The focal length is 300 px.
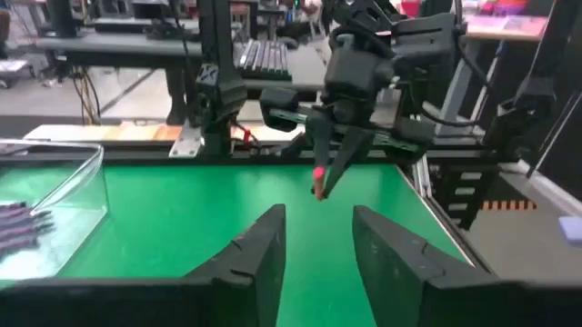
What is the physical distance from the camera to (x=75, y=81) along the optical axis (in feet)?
2.973

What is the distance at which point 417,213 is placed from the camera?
0.472 metres

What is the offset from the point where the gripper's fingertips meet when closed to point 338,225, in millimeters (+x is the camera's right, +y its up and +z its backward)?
(56, -69, -325)

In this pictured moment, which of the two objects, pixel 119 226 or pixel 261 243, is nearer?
pixel 261 243

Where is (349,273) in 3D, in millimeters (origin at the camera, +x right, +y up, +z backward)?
(69, -132, -361)

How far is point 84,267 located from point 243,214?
0.203 metres

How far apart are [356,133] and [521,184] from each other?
2523mm

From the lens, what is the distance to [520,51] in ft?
6.857

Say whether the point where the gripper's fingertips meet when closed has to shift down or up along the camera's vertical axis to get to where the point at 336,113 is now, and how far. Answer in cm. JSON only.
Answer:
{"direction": "up", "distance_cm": 7.4}

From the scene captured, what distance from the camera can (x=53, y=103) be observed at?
292.3 cm

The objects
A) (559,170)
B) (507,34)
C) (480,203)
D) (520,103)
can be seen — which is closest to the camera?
(520,103)

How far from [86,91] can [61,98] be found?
274.3 cm

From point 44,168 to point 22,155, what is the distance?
49 millimetres

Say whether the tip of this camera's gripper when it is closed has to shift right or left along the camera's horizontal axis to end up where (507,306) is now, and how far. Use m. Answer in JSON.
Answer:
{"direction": "right", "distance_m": 0.019}

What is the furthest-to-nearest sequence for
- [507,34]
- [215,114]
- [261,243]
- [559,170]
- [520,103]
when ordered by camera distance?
[559,170], [507,34], [520,103], [215,114], [261,243]

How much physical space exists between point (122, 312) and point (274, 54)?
41.59 inches

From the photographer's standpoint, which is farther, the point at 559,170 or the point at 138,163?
the point at 559,170

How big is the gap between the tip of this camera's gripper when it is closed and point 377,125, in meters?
0.228

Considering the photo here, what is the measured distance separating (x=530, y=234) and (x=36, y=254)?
2215 millimetres

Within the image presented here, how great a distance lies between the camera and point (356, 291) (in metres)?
0.341

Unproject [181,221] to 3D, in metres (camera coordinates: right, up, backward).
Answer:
(-0.161, -0.079, -0.422)

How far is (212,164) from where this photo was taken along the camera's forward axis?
554 mm

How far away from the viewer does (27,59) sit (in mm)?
3562

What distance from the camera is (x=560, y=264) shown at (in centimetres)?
153.9

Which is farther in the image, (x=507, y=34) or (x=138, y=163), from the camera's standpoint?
(x=507, y=34)

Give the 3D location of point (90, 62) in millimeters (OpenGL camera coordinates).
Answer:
(-551, 282, -790)

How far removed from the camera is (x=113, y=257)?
361mm
